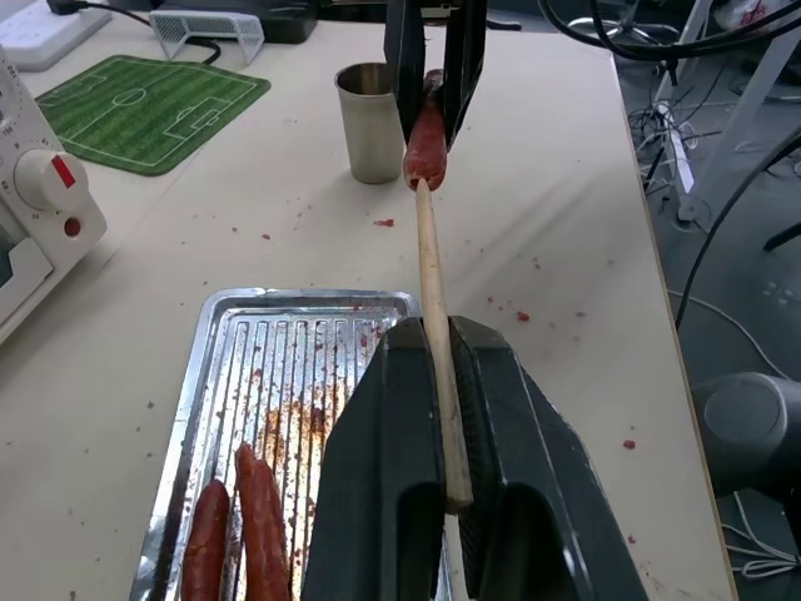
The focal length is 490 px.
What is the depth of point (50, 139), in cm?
29.1
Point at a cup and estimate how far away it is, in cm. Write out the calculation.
Position in the image: (371, 120)
Opposite edges: (360, 64), (382, 183)
Apparent span = sqrt((382 - 360)**2 + (183 - 64)**2) = 121 px
Real span ~ 9.5 cm
Distance from the camera = focal length * real span / apparent span = 490 * 9.5 / 121 = 38.5 cm
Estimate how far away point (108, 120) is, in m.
0.493
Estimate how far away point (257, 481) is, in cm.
22.7
